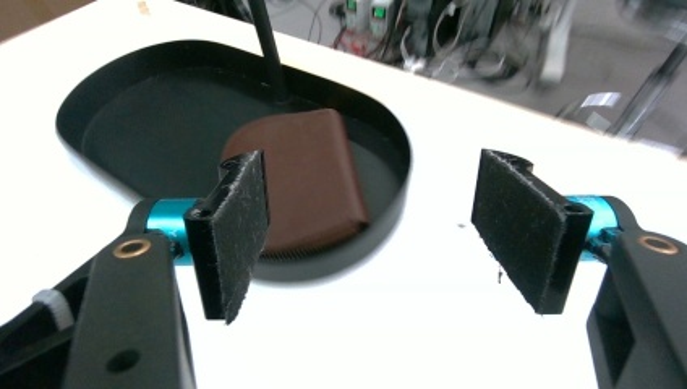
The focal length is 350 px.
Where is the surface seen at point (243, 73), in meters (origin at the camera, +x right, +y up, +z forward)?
(-0.092, 0.112, 0.326)

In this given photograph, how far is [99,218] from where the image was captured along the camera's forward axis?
0.241 m

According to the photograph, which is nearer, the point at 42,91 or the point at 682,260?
the point at 682,260

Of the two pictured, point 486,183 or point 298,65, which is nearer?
point 486,183

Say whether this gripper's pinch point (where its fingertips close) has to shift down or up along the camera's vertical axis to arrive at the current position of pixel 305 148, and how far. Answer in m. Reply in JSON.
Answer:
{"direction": "up", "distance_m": 0.036}

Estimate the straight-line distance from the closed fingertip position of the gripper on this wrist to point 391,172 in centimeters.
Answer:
13.4

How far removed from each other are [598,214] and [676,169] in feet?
0.749

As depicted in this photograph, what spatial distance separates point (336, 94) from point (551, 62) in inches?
51.77

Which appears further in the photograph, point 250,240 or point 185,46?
point 185,46

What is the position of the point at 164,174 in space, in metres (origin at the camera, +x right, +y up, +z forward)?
(-0.133, 0.015, 0.261)

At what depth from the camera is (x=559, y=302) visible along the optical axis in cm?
7.9

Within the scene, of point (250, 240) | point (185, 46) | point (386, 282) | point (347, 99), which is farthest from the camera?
point (185, 46)

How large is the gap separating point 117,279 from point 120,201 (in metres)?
0.223

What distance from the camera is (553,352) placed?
16.9 centimetres

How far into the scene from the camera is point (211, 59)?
13.29 inches

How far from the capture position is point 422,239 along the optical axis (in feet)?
0.698

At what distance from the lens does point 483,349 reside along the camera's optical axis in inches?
6.78

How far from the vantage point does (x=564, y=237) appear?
0.072 m

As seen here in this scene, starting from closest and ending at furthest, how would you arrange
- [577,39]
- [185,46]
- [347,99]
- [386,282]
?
[386,282] < [347,99] < [185,46] < [577,39]

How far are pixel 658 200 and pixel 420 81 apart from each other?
19.1 centimetres

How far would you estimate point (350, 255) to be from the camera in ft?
0.639

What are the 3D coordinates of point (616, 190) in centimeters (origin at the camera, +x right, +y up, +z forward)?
(17.5, 0.2, 22.4)

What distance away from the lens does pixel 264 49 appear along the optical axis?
26.9 cm

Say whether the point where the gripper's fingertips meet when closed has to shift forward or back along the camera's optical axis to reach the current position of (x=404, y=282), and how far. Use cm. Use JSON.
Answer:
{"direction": "forward", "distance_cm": 8.4}

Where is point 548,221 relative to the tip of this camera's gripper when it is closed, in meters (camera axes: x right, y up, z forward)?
(0.035, 0.001, -0.037)

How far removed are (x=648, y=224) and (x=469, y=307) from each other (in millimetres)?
124

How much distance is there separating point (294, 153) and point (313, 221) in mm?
55
